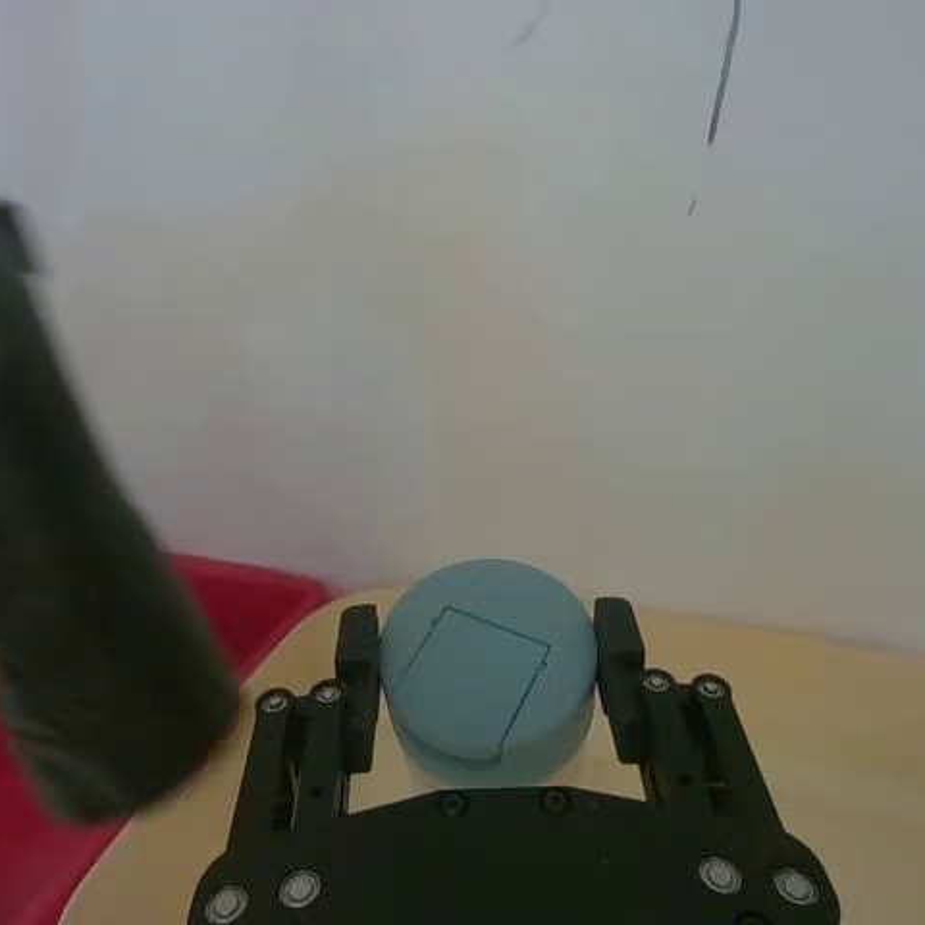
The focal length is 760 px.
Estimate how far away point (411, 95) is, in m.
0.32
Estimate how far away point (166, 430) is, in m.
0.48
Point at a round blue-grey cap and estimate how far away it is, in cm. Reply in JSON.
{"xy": [484, 683], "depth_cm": 15.5}
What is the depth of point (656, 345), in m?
0.33
